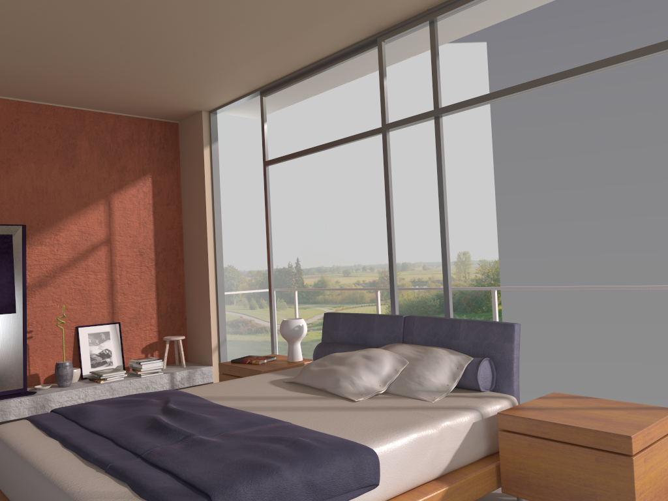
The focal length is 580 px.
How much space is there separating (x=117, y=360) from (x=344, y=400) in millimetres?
3901

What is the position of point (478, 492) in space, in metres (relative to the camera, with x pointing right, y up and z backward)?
(0.68, -1.14, -2.73)

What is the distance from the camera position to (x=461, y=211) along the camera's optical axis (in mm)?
23751

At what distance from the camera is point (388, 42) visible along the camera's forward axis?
4613 mm

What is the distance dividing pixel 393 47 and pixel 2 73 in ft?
11.3

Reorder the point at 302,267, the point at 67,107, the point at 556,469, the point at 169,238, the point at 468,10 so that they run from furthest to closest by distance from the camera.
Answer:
the point at 302,267 → the point at 169,238 → the point at 67,107 → the point at 468,10 → the point at 556,469

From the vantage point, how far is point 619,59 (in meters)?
3.24

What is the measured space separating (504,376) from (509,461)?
0.62 meters

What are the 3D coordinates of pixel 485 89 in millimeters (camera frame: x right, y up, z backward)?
(6278, 6683, -23945)

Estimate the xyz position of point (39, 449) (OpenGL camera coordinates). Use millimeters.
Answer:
(-1299, -879, -2551)

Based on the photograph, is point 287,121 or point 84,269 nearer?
point 84,269

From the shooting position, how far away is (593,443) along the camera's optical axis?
8.07 feet

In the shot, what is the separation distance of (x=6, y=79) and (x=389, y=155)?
3580mm

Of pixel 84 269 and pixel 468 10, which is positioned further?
pixel 84 269

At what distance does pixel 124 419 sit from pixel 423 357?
1669mm

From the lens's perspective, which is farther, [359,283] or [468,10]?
[359,283]

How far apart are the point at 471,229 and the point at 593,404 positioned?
21371 mm

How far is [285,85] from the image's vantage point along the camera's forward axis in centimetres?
562

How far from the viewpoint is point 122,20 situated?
4.17 metres

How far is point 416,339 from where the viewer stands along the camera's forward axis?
12.5 ft

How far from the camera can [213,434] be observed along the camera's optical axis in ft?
8.32

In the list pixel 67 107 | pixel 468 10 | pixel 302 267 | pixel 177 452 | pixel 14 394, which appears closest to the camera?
pixel 177 452

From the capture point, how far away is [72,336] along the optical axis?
19.9 feet
